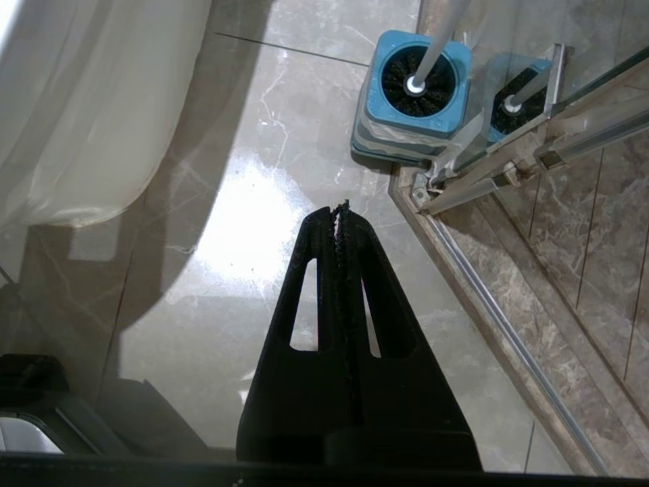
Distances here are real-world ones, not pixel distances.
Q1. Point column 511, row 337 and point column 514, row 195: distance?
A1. ~18.5 centimetres

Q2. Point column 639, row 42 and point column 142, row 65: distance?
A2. ~39.1 centimetres

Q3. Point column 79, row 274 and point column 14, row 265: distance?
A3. ~9.0 centimetres

